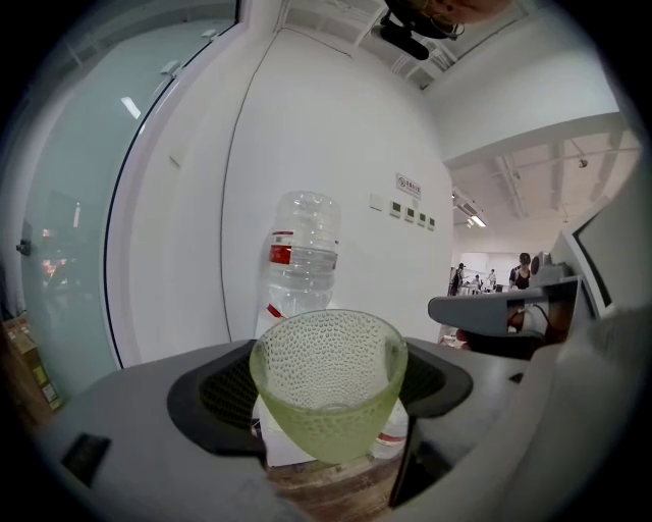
Q1. Tell me which of the point at 204,212 and the point at 441,201 is more distant from the lens. Reply in plain English.
A1. Of the point at 204,212 and the point at 441,201, the one farther from the camera is the point at 441,201.

Q2. what is distance of the point at 340,348 to the camera
I need it in centimetres. Reply in plain English.
A2. Looking through the camera, the point at 340,348 is about 10.2cm away.

Q3. So how far is the point at 340,348 from the point at 207,193 (centimetres)? Reply in plain English.
A3. Measured in 3D, the distance from the point at 340,348 to the point at 207,193 is 77.3cm.

Q4. Can you tell how far the point at 207,193 is from the camera (centimetres)? Reply in plain English.
A4. From the lens, the point at 207,193 is about 53.4cm away.

Q5. the point at 456,281 or the point at 439,206 nearer to camera
Reply in plain English.
A5. The nearer to the camera, of the point at 456,281 and the point at 439,206, is the point at 439,206.

Q6. Is the point at 279,259 out past 120cm from the camera?
A6. no

